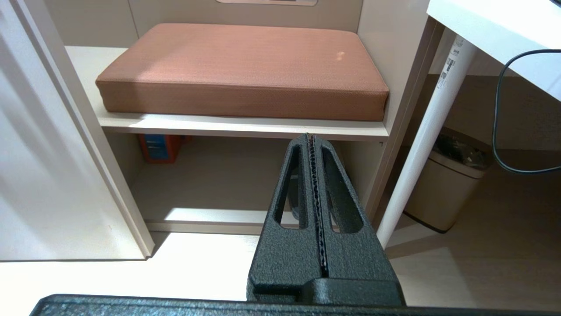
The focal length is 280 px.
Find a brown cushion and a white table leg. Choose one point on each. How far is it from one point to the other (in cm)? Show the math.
Brown cushion: pixel (245, 66), depth ≈ 72.4 cm
White table leg: pixel (427, 136), depth ≈ 57.4 cm
Offset across the image ≈ 43.3 cm
Depth offset = 72.4 − 57.4 = 15.0 cm
Distance = √(offset across the image² + depth offset²) = √(43.3² + 15.0²) = 45.8 cm
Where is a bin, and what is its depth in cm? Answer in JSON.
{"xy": [443, 184], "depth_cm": 88.0}
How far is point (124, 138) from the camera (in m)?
0.945
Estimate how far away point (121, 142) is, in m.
0.927
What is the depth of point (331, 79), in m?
0.681
